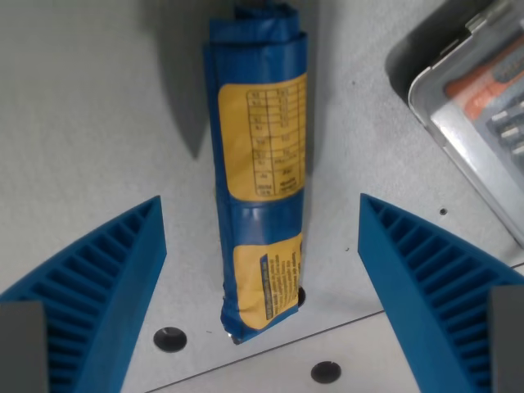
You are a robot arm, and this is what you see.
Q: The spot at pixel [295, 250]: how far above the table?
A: 2.4 centimeters.
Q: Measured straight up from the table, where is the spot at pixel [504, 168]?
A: 1.6 centimeters.
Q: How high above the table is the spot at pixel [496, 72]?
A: 1.8 centimeters.
